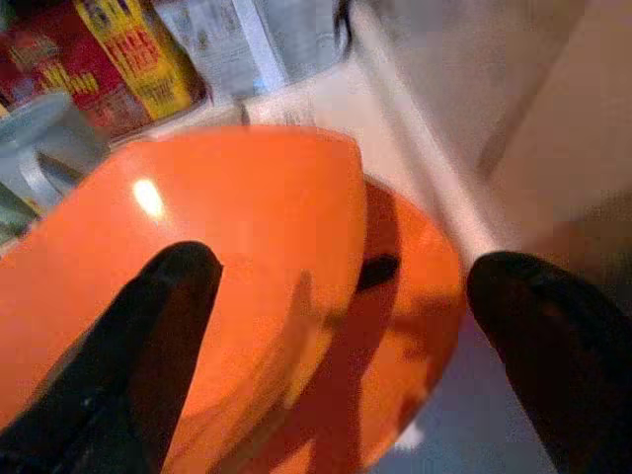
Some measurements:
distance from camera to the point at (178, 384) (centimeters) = 8
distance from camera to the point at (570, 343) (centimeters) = 7
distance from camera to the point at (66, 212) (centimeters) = 20
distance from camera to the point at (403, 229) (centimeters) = 18
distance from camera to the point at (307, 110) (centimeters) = 31
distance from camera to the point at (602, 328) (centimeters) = 6
